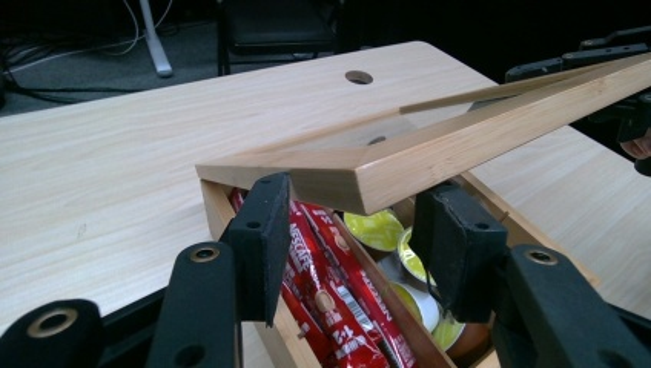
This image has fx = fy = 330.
- Distance to the surface at (29,88) exceeds distance to the surface at (255,298) by how much? In centimeters, please. Return JSON.
- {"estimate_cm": 138.8}
- Depth check: which is nearer the camera, the surface at (321,31) or the surface at (378,230)? Return JSON.
- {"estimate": "surface at (378,230)"}
- What's the spatial distance between the surface at (378,230) and the surface at (29,88)? In centimeters, please. Return JSON.
- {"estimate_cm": 186.5}
- Tell me which of the surface at (387,92) and the surface at (326,25) sits nearer to the lens. Return JSON.
- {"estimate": "surface at (387,92)"}
- How far is the surface at (321,31) located from the surface at (326,25)? In centimeters, please. Return JSON.
- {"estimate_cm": 6.9}
